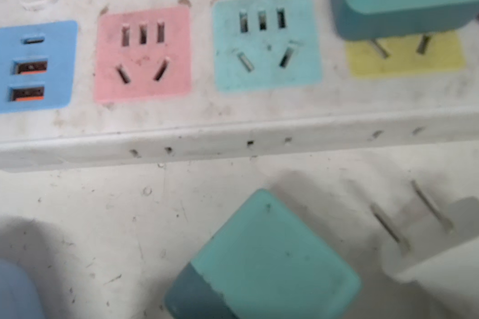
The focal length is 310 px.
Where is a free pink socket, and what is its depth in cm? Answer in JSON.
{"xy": [143, 54], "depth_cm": 10.6}
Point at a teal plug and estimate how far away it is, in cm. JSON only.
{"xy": [262, 302], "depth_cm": 7.7}
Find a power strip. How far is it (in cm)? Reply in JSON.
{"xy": [201, 128], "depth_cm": 9.8}
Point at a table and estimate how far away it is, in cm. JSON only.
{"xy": [177, 209], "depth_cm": 12.2}
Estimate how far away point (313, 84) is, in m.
0.096
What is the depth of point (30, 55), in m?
0.112
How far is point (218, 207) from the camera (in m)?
0.120
